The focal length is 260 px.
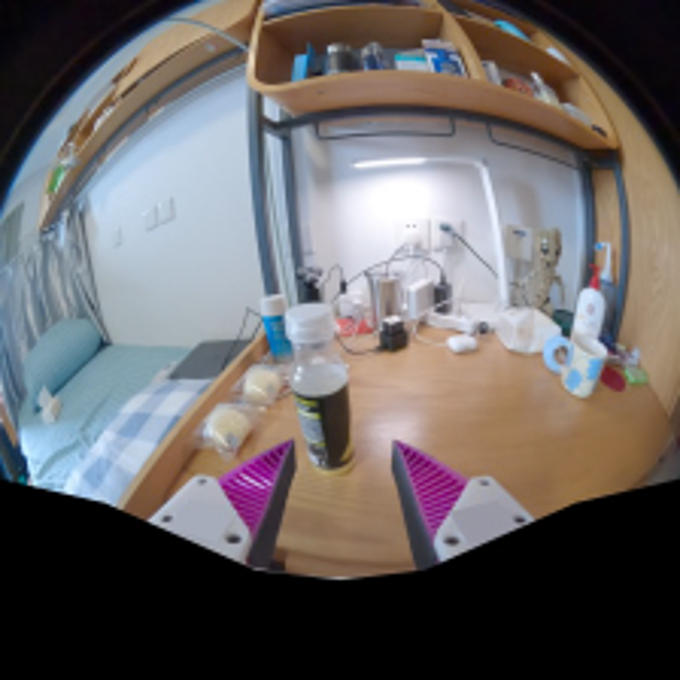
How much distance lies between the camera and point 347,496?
1.102ft

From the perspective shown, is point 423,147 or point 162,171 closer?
point 423,147

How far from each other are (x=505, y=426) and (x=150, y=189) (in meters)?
1.90

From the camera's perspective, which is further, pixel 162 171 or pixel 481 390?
pixel 162 171

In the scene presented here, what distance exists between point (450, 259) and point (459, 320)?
28.6 cm

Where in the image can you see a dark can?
[323,411]

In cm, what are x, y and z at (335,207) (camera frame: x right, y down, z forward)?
(-2.4, -50.0, 93.0)

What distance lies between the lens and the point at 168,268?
1235mm

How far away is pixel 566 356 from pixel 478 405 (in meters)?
0.34

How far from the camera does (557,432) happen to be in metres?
0.36

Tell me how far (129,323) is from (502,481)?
213.6cm

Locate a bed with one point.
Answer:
(77, 390)

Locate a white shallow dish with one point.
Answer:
[465,323]

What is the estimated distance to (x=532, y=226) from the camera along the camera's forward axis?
798mm

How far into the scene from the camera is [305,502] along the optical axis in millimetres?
328

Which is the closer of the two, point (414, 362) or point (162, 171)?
point (414, 362)

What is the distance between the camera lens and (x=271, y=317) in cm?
68.5

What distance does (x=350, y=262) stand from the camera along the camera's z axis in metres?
1.00

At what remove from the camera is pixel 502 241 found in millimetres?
776

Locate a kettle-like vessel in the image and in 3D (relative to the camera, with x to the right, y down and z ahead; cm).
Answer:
[396, 295], at (17.0, -13.3, 81.1)

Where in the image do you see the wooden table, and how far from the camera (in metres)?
(456, 411), 0.477 metres

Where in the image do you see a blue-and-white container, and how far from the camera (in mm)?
(277,335), 706 mm

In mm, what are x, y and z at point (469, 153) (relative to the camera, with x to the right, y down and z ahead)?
(498, -724, 749)
